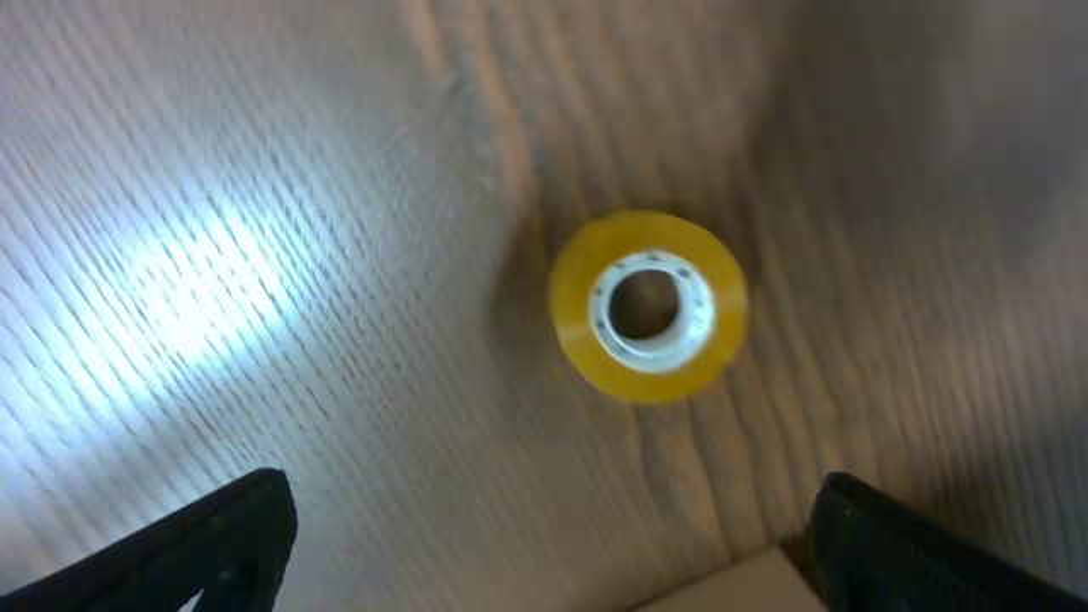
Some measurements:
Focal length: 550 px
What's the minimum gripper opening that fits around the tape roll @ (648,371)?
roughly 2.2in
